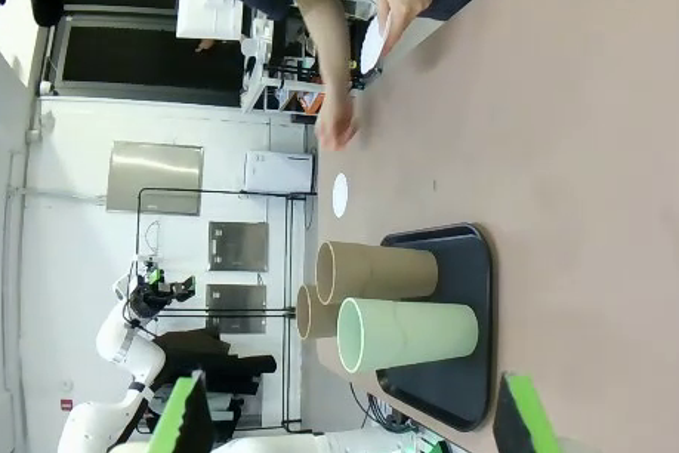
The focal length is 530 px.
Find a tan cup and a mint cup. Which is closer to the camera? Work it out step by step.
Tan cup: at (352, 270), depth ≈ 68.2 cm
Mint cup: at (382, 333), depth ≈ 58.1 cm
Comparison: 58.1 < 68.2
Closer: mint cup
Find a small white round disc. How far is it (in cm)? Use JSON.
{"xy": [339, 196], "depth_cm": 116.6}
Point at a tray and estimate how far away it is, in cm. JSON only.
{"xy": [450, 391], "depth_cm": 68.6}
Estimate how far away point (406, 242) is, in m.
0.83
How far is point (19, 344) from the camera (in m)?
4.04
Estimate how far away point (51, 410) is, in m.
4.08
